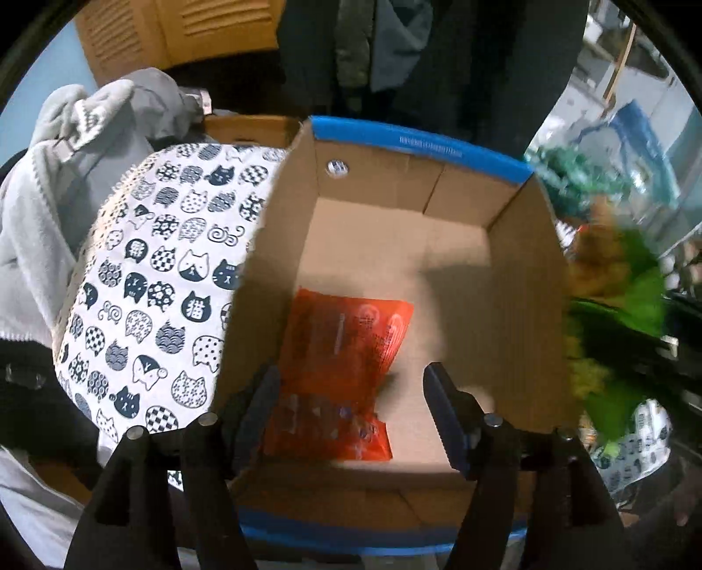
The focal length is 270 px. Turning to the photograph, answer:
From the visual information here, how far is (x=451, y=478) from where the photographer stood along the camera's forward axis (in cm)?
19.9

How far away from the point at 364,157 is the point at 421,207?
93mm

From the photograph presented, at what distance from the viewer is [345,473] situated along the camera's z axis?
20.0 cm

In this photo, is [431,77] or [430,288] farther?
[431,77]

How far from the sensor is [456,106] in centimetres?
42.0

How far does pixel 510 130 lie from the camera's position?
31.5cm

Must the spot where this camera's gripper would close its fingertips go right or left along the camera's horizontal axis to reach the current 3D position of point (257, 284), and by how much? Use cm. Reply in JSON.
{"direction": "left", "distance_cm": 5.8}

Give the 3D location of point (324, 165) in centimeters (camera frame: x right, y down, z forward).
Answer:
(-2.6, -13.6, 25.5)

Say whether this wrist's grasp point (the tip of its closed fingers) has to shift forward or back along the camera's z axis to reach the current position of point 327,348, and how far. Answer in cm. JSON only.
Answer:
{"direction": "forward", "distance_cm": 8.2}

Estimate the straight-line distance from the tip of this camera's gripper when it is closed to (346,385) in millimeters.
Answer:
76

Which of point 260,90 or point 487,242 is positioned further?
point 260,90

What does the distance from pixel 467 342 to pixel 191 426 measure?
249 millimetres

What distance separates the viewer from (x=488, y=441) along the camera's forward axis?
0.211 feet

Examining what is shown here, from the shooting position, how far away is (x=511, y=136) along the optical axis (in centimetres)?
32.1

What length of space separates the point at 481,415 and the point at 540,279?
7.09 inches

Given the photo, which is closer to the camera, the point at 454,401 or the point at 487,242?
the point at 454,401

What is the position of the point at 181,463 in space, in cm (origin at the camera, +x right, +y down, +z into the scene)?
(-4.5, 4.5, 5.1)

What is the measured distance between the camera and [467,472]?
0.204ft

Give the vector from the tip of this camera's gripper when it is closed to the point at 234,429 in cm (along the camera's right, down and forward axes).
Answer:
(-3.5, 0.6, -6.0)

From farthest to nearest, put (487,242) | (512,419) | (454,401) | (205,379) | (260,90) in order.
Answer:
(260,90), (487,242), (205,379), (512,419), (454,401)

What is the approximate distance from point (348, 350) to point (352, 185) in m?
0.177

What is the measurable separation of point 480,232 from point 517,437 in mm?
290

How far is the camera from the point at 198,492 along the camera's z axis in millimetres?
44

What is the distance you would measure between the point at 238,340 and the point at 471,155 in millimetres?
243

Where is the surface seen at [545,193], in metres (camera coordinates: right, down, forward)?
(0.184, -0.096, 0.189)

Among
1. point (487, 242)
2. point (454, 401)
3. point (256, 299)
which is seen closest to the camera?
point (454, 401)

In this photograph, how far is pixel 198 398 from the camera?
0.223 metres
